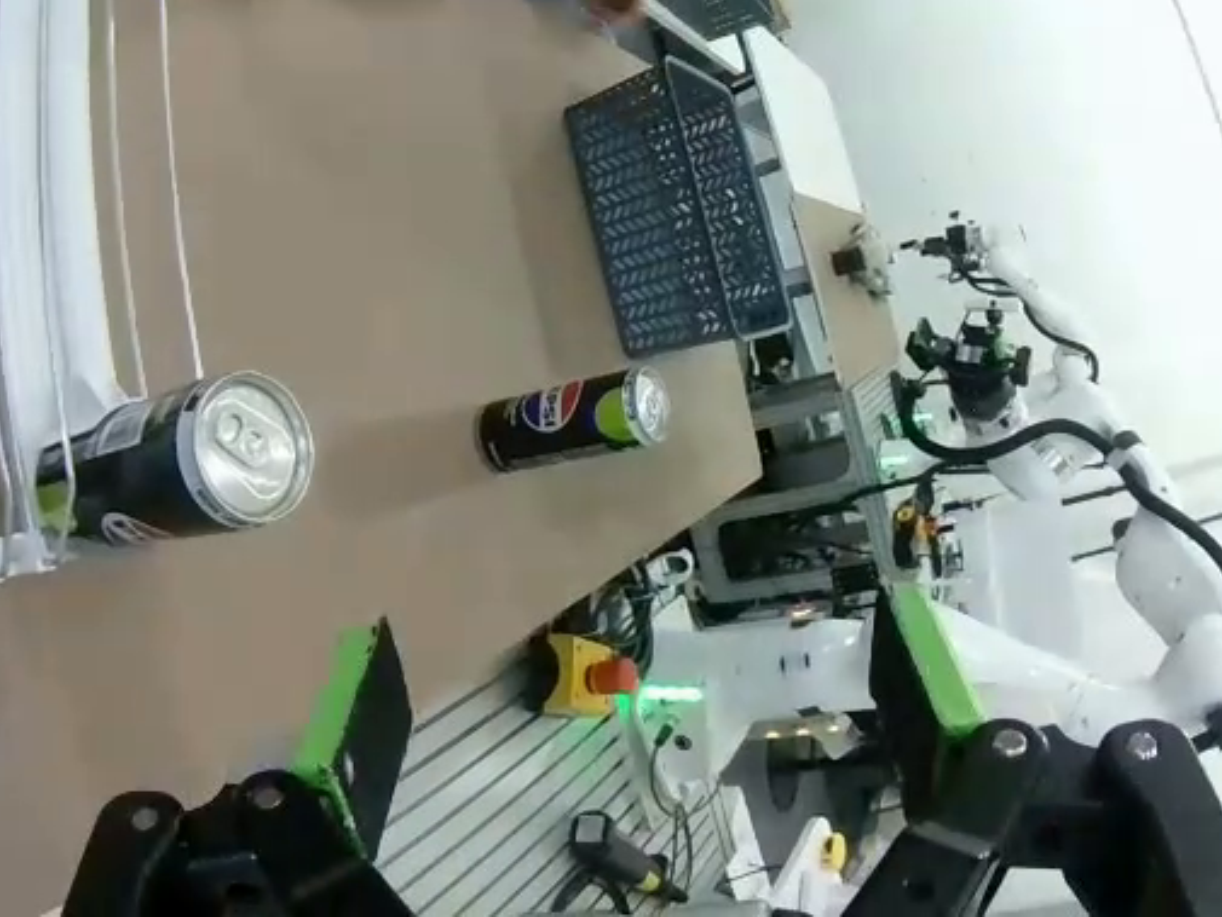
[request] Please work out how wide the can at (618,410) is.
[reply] Roughly 53 millimeters.
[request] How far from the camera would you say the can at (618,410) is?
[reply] Roughly 594 millimeters.
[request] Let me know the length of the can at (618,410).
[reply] Roughly 146 millimeters.
